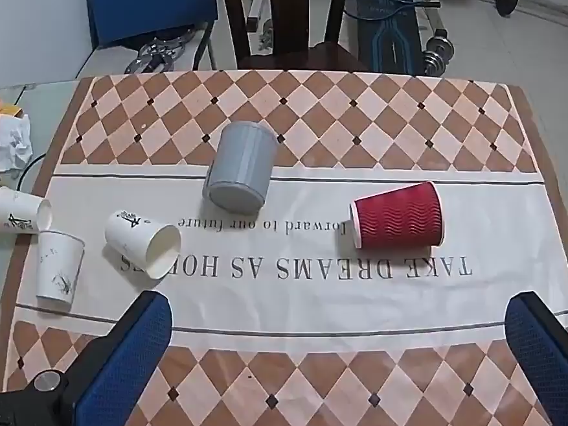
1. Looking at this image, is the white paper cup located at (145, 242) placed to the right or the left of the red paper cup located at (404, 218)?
Left
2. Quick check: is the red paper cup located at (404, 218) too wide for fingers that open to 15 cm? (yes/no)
No
